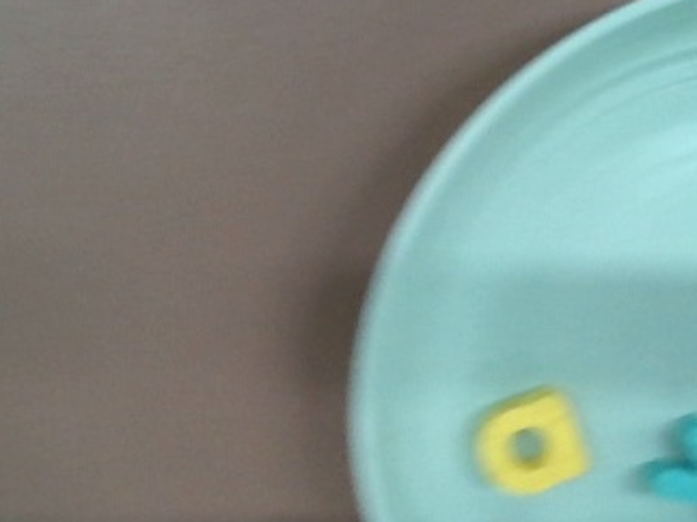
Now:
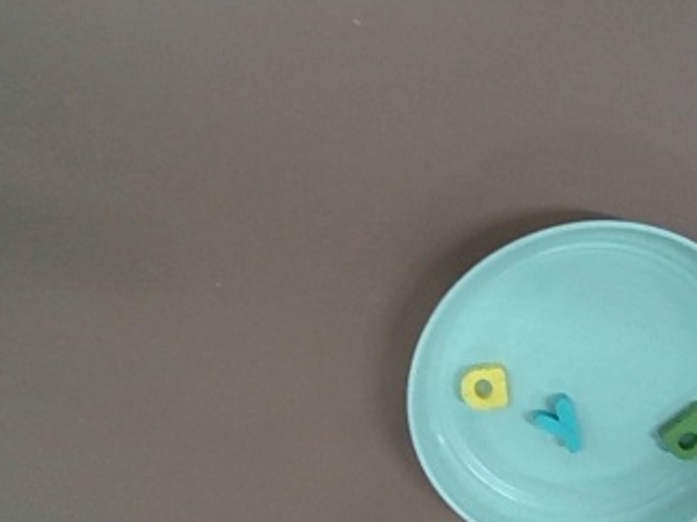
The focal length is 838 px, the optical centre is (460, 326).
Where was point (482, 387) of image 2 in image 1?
[524, 445]
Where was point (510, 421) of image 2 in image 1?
[602, 501]
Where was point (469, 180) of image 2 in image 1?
[378, 1]
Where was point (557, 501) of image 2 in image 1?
out of view
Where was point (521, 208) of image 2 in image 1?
[505, 36]
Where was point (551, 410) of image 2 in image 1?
[679, 455]
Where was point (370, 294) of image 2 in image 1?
[237, 311]
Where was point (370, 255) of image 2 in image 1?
[212, 226]
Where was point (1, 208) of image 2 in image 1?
out of view
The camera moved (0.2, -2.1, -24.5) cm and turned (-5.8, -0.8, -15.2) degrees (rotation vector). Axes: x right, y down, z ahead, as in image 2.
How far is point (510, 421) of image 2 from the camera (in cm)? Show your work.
Match in image 1: (602, 501)
Lens distortion: small
Corrected for the turn = (602, 501) rotated by (5.8, 0.8, 15.2) degrees = (572, 447)
Shift in x = 572 − 510 = 62 px
Pixels from centre = 572 − 460 = 112 px
Depth = (focal length × move right − pixels from centre × move ahead) ÷ shift = (838 × 0.2 − 112 × (-24.5)) ÷ 62 = (167.6 − (-2744)) ÷ 62 = 2911.6 ÷ 62 = 47.0 cm
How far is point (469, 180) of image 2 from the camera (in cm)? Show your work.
Match in image 1: (378, 1)
Lens distortion: small
Corrected for the turn = (378, 1) rotated by (5.8, 0.8, 15.2) degrees = (490, -109)
Shift in y = -109 − 180 = -289 px
Pixels from centre = -109 − 326 = -435 px
Depth = (focal length × move down − pixels from centre × move ahead) ÷ shift = (838 × (-2.1) − (-435) × (-24.5)) ÷ (-289) = (-1759.8 − 10657.5) ÷ (-289) = -12417.3 ÷ (-289) = 43.0 cm
